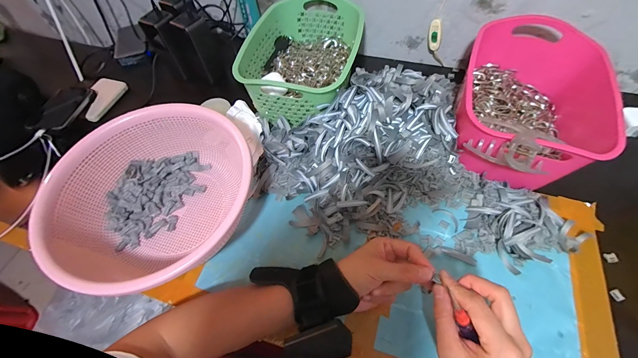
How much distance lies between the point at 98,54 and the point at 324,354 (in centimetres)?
80.1

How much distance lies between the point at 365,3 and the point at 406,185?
383 mm

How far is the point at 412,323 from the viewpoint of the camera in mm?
356

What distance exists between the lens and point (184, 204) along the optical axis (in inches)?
18.21

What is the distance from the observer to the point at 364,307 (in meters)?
0.325

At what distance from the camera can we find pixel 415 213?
17.47 inches

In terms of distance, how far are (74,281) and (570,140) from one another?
0.691m

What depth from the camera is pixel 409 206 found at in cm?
45.0

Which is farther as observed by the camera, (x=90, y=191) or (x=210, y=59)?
(x=210, y=59)

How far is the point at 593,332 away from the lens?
343mm

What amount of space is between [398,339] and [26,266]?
134.2 centimetres

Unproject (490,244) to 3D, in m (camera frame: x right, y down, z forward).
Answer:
(0.247, 0.094, 0.403)

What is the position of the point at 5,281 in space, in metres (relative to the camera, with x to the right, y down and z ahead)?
(-1.121, 0.366, 0.999)

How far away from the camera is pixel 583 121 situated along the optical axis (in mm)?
429

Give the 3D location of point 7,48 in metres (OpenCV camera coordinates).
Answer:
(-0.785, -0.330, 0.704)

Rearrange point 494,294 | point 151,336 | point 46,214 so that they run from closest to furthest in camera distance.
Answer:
1. point 494,294
2. point 151,336
3. point 46,214

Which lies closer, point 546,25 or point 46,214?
point 46,214

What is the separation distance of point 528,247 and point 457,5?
1.435 feet

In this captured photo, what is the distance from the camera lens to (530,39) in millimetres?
487

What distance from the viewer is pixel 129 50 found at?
64.6 centimetres

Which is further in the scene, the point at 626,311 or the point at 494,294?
the point at 626,311

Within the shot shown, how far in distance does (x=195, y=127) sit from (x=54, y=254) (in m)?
0.259

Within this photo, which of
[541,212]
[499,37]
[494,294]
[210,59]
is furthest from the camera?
[210,59]
